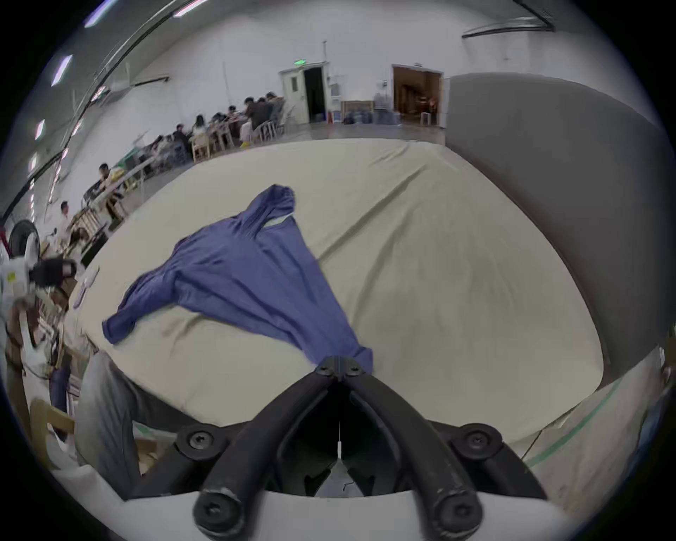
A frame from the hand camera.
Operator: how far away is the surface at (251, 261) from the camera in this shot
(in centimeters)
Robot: The depth is 37.0 cm.
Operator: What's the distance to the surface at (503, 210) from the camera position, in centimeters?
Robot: Approximately 47.9 cm.
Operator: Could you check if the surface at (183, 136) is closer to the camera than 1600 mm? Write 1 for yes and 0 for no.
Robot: 0
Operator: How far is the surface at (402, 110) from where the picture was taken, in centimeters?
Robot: It's 532.2 cm away.
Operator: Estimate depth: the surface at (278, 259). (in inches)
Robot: Looks like 14.6 in.
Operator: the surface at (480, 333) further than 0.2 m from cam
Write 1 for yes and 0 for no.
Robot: 1
